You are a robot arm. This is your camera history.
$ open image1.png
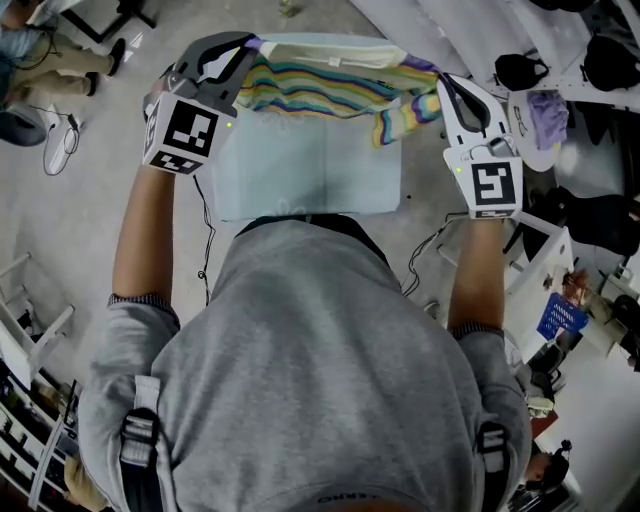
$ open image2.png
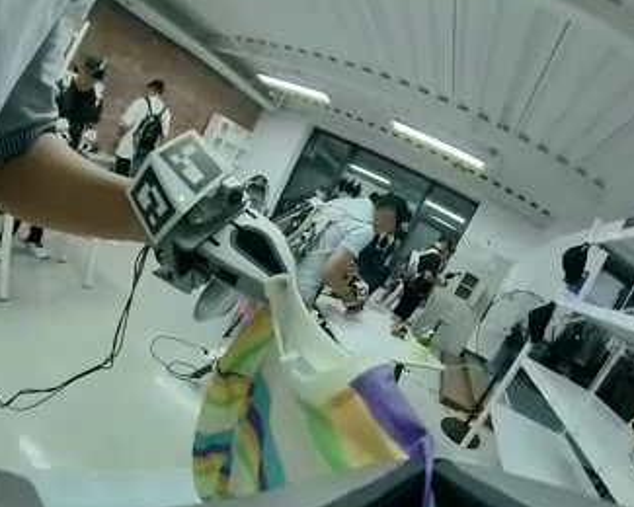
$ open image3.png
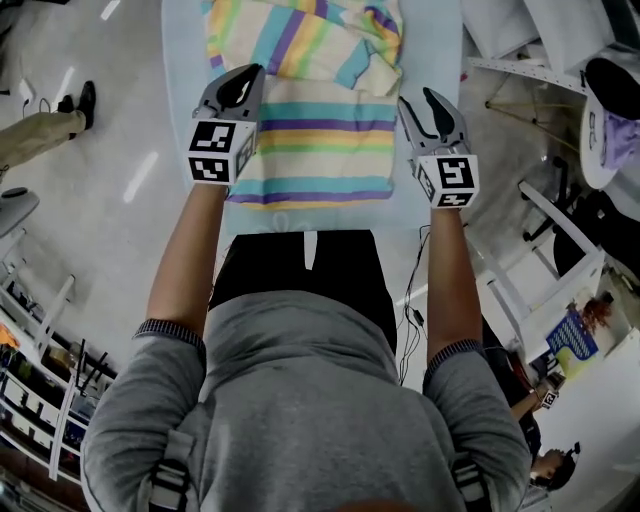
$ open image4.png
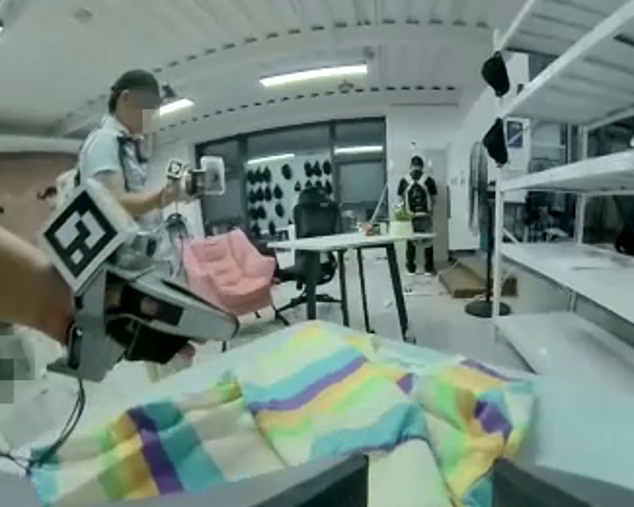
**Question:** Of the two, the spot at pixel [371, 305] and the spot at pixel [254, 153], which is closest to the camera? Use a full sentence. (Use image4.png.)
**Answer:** Weighing the spot at pixel [371, 305] against the spot at pixel [254, 153] for camera distance, the nearer is the spot at pixel [371, 305].

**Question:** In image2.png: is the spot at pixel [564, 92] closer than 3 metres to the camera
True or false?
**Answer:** true

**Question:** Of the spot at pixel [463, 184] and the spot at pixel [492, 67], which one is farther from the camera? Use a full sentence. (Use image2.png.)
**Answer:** Of the spot at pixel [492, 67] and the spot at pixel [463, 184], the more distant from the viewpoint is the spot at pixel [463, 184].

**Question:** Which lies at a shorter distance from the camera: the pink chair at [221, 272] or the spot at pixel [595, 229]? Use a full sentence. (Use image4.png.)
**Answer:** From the camera's viewpoint, the closer of the pink chair at [221, 272] and the spot at pixel [595, 229] is the pink chair at [221, 272].

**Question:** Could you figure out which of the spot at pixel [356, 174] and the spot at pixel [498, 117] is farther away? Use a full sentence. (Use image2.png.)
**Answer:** Looking at the spot at pixel [356, 174] and the spot at pixel [498, 117], the one further back is the spot at pixel [356, 174].

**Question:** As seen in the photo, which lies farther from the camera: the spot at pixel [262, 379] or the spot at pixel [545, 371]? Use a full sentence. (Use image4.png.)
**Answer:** From the camera's viewpoint, the farther of the spot at pixel [262, 379] and the spot at pixel [545, 371] is the spot at pixel [545, 371].

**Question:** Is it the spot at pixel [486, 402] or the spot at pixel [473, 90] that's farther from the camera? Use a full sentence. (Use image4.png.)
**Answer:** Of the pair the spot at pixel [486, 402] and the spot at pixel [473, 90], the one farther out is the spot at pixel [473, 90].

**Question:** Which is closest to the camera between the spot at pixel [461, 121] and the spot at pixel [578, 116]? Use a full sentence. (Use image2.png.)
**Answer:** The nearer to the camera, of the spot at pixel [461, 121] and the spot at pixel [578, 116], is the spot at pixel [578, 116].

